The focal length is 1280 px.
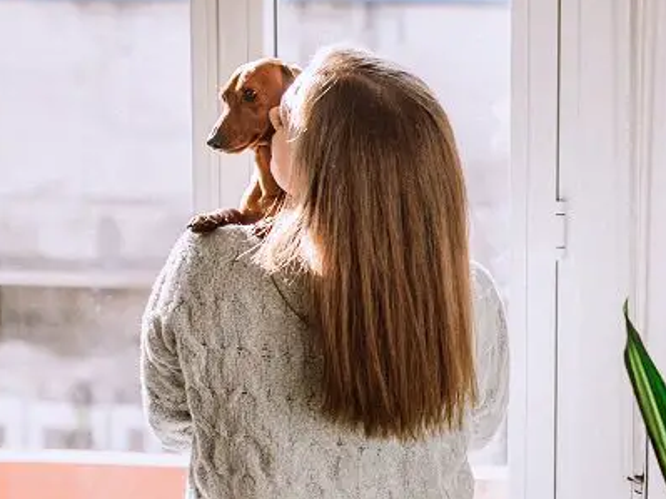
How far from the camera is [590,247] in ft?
5.70

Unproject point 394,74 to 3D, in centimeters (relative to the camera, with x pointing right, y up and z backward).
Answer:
(6, 18, -128)

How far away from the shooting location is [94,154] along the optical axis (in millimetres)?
1882

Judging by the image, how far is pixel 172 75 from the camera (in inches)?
72.8

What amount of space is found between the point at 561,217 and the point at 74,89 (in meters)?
0.73

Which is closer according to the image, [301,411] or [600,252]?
[301,411]

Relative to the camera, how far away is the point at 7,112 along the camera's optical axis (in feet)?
6.23

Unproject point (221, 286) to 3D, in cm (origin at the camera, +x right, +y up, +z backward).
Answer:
(-11, -4, -131)

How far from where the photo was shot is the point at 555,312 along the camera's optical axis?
1758 millimetres

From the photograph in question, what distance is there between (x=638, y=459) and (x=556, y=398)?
5.7 inches

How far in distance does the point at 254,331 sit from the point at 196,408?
0.39 ft

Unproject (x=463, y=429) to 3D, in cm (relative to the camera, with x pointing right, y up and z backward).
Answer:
(14, -20, -138)

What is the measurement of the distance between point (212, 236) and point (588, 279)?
2.04ft

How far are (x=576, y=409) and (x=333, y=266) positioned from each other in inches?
25.9

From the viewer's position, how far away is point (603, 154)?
172cm

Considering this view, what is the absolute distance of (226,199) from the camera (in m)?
1.81

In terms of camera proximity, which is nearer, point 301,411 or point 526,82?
point 301,411

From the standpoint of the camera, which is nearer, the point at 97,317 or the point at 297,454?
the point at 297,454

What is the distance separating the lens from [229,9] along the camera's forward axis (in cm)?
180

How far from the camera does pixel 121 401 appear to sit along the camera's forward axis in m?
1.91

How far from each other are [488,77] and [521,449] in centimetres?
53
